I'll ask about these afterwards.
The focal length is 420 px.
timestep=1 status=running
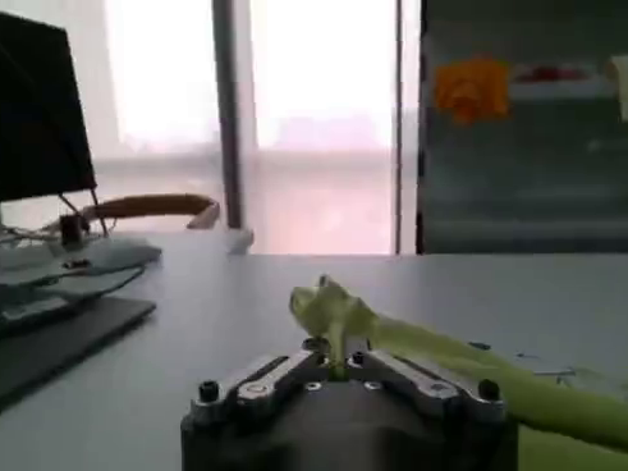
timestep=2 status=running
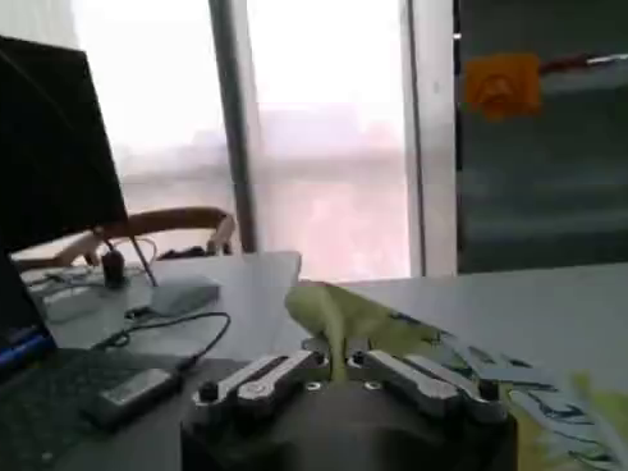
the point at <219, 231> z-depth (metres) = 1.4
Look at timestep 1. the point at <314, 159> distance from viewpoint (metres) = 1.8
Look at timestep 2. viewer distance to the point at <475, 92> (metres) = 1.1
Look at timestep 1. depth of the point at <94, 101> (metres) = 1.9
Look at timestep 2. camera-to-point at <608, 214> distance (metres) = 1.1
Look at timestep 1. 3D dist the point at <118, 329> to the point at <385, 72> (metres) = 1.5
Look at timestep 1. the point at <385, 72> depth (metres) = 1.7
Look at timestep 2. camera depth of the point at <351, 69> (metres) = 1.6
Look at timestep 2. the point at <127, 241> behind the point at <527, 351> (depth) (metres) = 1.4
